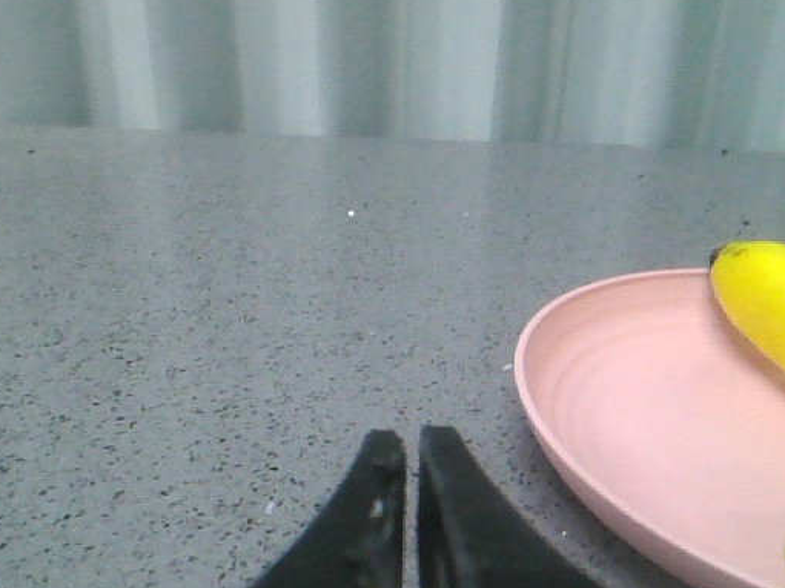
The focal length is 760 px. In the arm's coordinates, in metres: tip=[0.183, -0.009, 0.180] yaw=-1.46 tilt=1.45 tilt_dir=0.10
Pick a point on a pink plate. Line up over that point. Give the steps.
Pink plate: at (638, 429)
Where the gripper would land: below the image
Error right in the image ≈ 0.090 m
Error up in the image ≈ 0.128 m
Image right, in the arm's axes = (cos(yaw), sin(yaw)) = (cos(-1.46), sin(-1.46)) = (0.111, -0.994)
Image up, in the arm's axes = (-sin(yaw), cos(yaw)) = (0.994, 0.111)
Move = error right × image right + error up × image up = 0.090 × (0.111, -0.994) + 0.128 × (0.994, 0.111) = (0.137, -0.075) m
New position = tip + move = (0.183, -0.009) + (0.137, -0.075) = (0.320, -0.084) m
Distance to move = √(0.137² + (-0.075)²) = 0.156 m
Already lined up (within 0.02 m)? 0.156 ≥ 0.02, so no
